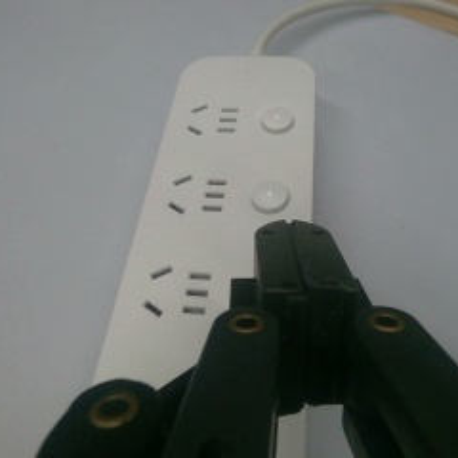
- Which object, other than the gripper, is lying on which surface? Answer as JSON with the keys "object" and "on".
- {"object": "white power strip", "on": "pale grey surface"}
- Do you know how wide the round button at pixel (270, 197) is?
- 1.4 cm
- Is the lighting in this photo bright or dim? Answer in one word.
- Dim
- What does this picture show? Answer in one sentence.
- A black gripper with its jaws together is held over a white power strip that has sockets and round buttons, lying on a pale grey surface.
